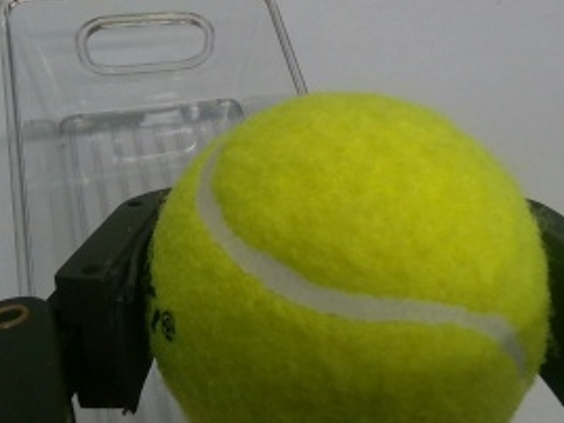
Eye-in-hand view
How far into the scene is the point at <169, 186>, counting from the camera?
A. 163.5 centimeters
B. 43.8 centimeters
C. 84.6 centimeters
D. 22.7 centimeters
D
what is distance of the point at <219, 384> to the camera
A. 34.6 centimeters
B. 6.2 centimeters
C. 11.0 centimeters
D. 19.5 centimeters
B
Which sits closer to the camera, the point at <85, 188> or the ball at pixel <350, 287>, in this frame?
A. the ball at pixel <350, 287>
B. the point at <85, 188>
A
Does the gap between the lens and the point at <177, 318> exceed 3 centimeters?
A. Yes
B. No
A
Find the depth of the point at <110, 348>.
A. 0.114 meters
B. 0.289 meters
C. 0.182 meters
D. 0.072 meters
D
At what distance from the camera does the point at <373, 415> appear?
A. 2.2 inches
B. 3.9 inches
A
